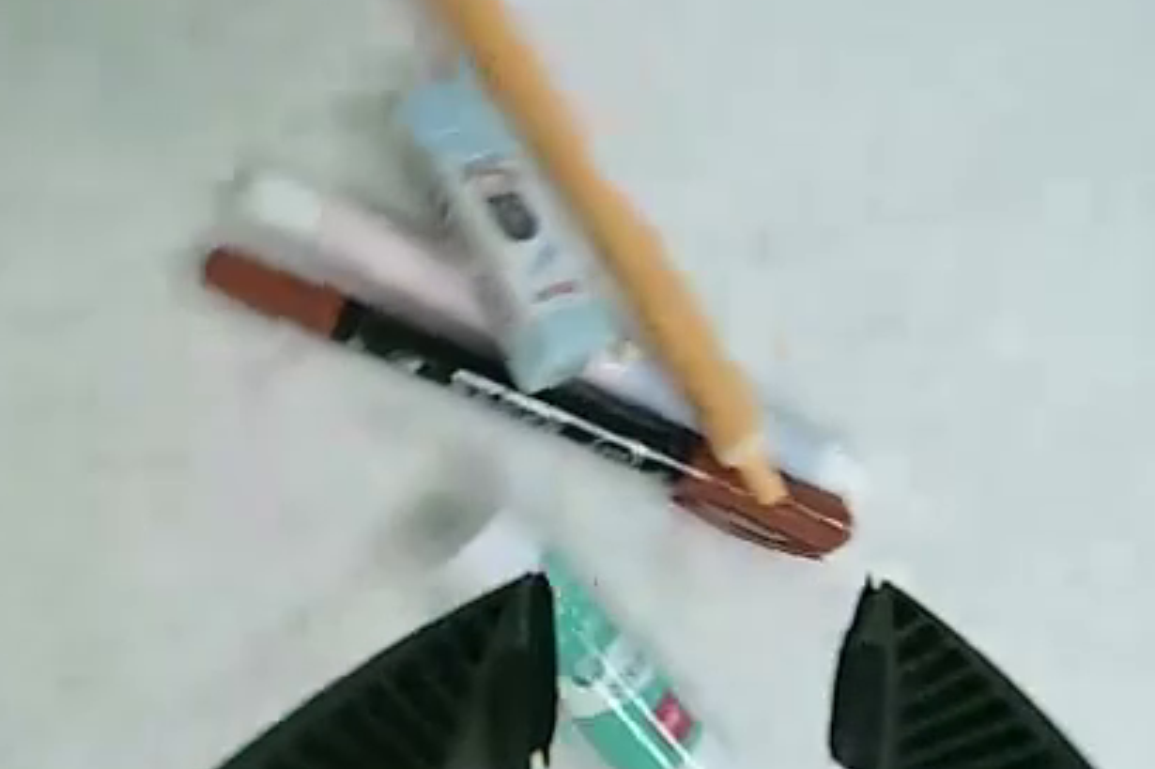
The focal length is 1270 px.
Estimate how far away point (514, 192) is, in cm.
23.8
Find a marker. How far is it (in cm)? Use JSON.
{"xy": [809, 525], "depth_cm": 26.3}
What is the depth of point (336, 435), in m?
0.243
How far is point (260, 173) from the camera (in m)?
0.243
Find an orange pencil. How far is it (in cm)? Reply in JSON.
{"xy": [666, 308], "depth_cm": 24.9}
